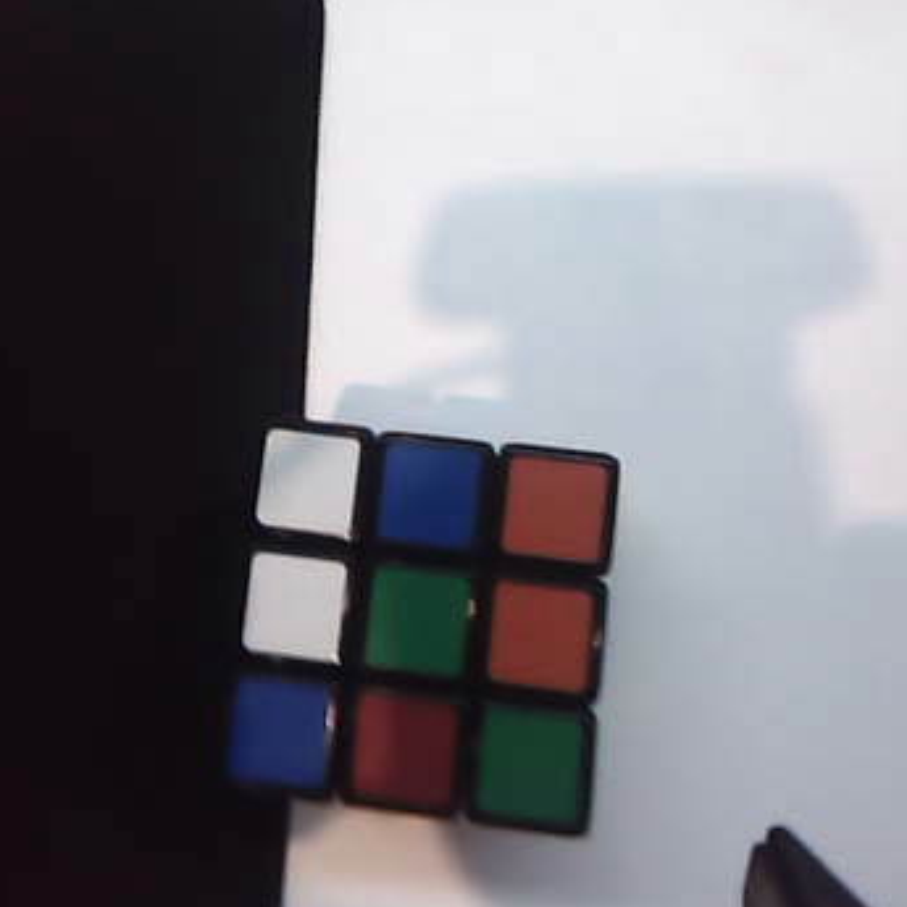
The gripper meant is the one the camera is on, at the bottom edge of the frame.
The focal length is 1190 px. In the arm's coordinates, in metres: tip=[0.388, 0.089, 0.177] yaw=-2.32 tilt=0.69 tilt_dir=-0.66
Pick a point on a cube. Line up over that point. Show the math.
Cube: at (424, 624)
Where the gripper would land: (408, 732)
Error right in the image: about 0.002 m
Error up in the image: about 0.015 m
Image right, in the arm's axes = (cos(yaw), sin(yaw)) = (cos(-2.32), sin(-2.32)) = (-0.681, -0.732)
Image up, in the arm's axes = (-sin(yaw), cos(yaw)) = (0.732, -0.681)
Move = error right * image right + error up * image up = 0.002 * (-0.681, -0.732) + 0.015 * (0.732, -0.681) = (0.010, -0.012) m
Goal = tip + move = (0.388, 0.089) + (0.010, -0.012) = (0.398, 0.077) m
Length of the move = sqrt(0.010^2 + (-0.012)^2) = 0.016 m
Lined up before the move (within 0.02 m)? 0.016 < 0.02, so yes
